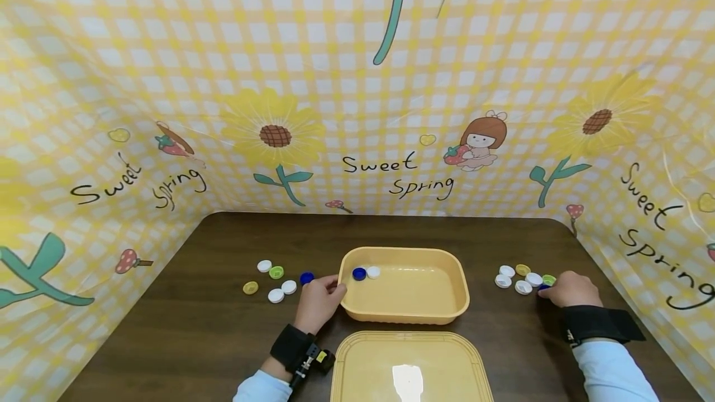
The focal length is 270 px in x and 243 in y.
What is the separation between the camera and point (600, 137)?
22.23 inches

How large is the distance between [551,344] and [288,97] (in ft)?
2.162

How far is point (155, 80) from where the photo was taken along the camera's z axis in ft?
1.433

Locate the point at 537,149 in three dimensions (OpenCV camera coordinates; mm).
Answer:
(357, -122, 573)

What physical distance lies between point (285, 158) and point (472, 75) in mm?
385

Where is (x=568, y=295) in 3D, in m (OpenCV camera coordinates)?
(0.338, 0.177, 0.461)

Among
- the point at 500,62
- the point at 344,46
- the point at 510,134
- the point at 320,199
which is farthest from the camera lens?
the point at 320,199

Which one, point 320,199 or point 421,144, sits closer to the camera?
point 421,144

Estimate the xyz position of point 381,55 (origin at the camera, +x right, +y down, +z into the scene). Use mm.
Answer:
(19, -243, 409)

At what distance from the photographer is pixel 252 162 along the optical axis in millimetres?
569

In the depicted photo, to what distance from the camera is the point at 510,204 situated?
28.01 inches

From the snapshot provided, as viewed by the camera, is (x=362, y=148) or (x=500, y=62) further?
(x=362, y=148)

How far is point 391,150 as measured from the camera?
559mm

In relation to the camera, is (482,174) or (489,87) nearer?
(489,87)

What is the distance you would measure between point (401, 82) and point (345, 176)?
0.815 ft

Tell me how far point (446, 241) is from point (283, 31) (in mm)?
583

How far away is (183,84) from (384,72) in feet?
1.060

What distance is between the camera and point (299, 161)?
57.2 centimetres

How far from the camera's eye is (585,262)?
63.4cm

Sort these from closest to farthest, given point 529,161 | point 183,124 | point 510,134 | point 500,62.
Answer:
point 500,62 < point 183,124 < point 510,134 < point 529,161

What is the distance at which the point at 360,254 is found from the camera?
23.70 inches

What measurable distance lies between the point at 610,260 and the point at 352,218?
2.018 feet

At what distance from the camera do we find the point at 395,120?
511 mm
